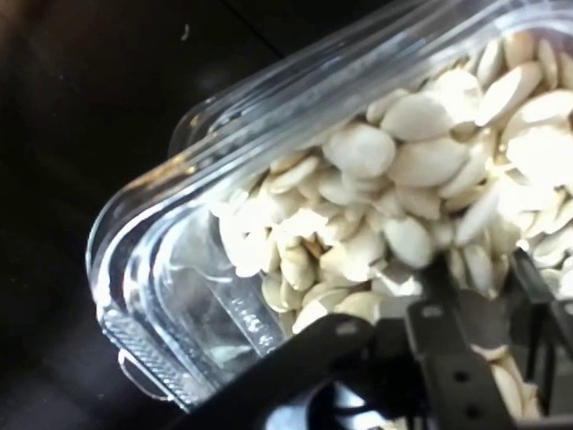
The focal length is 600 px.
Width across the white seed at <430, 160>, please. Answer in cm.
Approx. 1.1 cm.
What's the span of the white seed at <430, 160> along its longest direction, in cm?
Approx. 1.9 cm.
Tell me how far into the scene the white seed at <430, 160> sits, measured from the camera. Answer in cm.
Approx. 13.8 cm.
